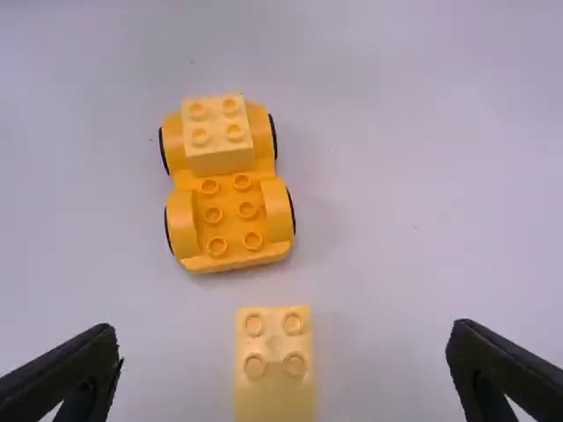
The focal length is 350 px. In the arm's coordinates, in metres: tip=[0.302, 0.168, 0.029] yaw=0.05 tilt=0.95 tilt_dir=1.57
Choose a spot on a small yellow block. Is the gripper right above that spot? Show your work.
Small yellow block: at (274, 381)
Going straight down, the gripper lands at: (278, 360)
Gap right in the image ~ -0.001 m
Gap up in the image ~ -0.008 m
Image right, in the arm's axes = (cos(yaw), sin(yaw)) = (cos(0.05), sin(0.05)) = (0.999, 0.050)
Image up, in the arm's axes = (-sin(yaw), cos(yaw)) = (-0.050, 0.999)
Move = gap right * image right + gap up * image up = -0.001 * (0.999, 0.050) + (-0.008) * (-0.050, 0.999) = (-0.001, -0.008) m
Target = tip + move = (0.302, 0.168) + (-0.001, -0.008) = (0.301, 0.160) m
Length of the move = sqrt((-0.001)**2 + (-0.008)**2) = 0.008 m
Lined up (within 0.02 m)? 0.008 < 0.02, so yes
